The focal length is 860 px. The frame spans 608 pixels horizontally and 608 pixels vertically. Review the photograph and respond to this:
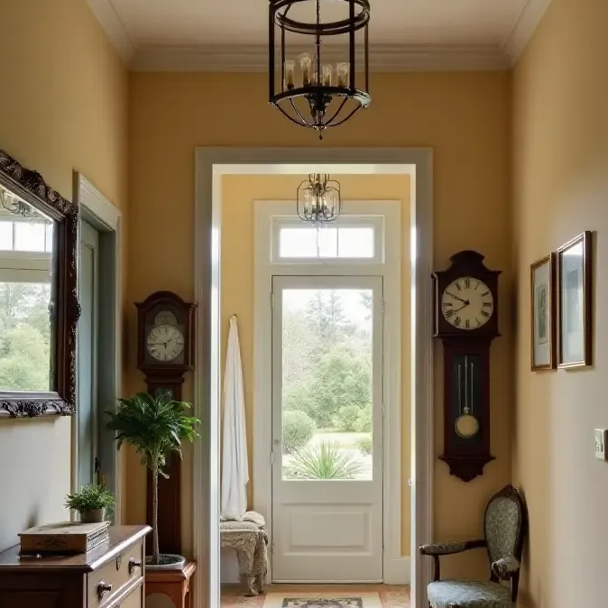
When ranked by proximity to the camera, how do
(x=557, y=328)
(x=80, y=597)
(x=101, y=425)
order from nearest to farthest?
1. (x=80, y=597)
2. (x=557, y=328)
3. (x=101, y=425)

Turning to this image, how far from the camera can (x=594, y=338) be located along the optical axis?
9.98 ft

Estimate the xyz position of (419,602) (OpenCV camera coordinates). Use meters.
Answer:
(0.60, 1.55, 4.34)

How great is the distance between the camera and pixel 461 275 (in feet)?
14.4

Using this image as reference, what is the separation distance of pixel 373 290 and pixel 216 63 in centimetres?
237

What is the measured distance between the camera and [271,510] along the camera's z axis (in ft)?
20.6

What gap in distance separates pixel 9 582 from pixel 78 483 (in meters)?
1.22

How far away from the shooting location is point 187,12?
4.16 m

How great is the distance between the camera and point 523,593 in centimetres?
402

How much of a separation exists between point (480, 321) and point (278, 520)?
8.73ft

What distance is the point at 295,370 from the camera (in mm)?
6387

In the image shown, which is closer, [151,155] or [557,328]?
[557,328]

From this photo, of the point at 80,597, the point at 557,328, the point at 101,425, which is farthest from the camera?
the point at 101,425

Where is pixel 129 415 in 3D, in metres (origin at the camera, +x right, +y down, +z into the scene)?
(-0.82, 0.52, 4.01)

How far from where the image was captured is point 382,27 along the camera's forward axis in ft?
14.1

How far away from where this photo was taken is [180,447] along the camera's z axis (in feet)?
14.4

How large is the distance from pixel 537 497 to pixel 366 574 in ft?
8.74

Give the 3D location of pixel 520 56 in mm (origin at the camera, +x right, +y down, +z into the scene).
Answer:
(1087, -1235, 4358)

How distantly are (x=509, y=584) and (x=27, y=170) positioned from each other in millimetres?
2982

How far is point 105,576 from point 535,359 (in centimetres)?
216

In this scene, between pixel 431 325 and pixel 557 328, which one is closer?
pixel 557 328

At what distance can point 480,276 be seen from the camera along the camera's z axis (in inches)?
172
